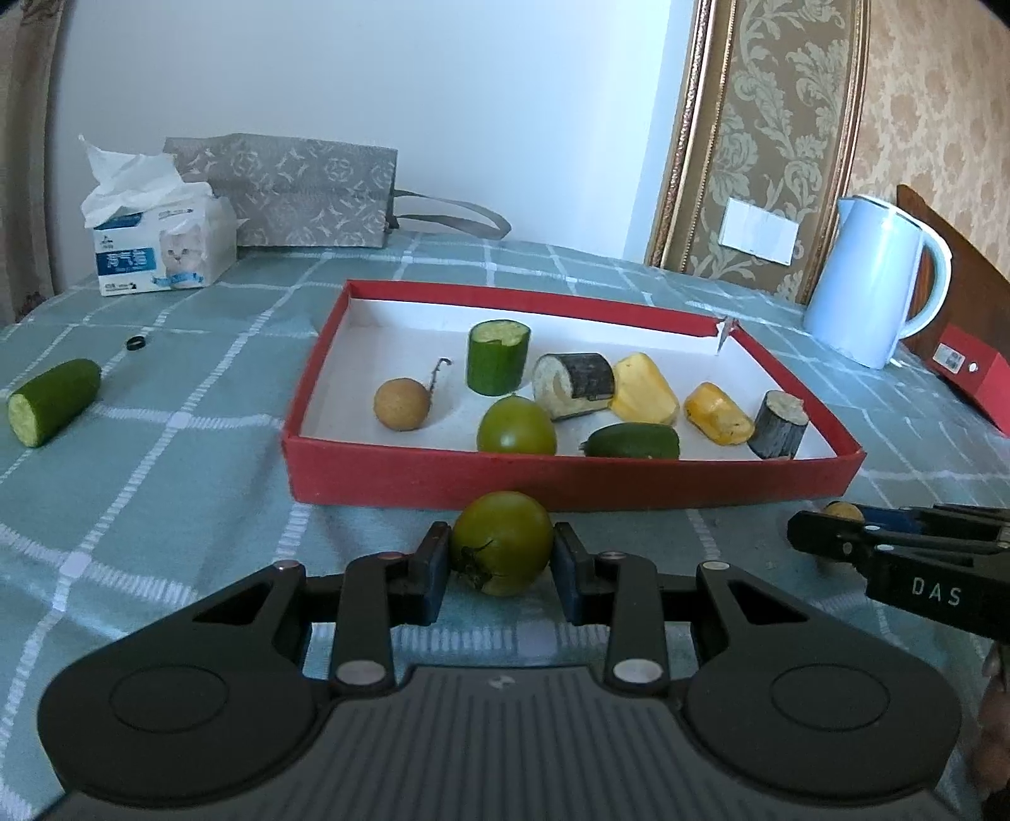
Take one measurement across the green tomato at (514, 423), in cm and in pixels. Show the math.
Physical span ≈ 3.1 cm
Edges: (480, 422), (553, 425)
Span in pixels = √((553 - 480)² + (425 - 422)²) = 73 px
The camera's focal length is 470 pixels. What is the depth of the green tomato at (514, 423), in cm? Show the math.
Distance = focal length · physical span / span in pixels = 470 · 3.1 / 73 = 20.0 cm
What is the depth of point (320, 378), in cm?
23.3
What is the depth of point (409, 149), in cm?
70.1
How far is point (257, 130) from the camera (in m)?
0.64
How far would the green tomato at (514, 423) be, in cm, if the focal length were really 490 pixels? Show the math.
Distance = focal length · physical span / span in pixels = 490 · 3.1 / 73 = 20.8 cm
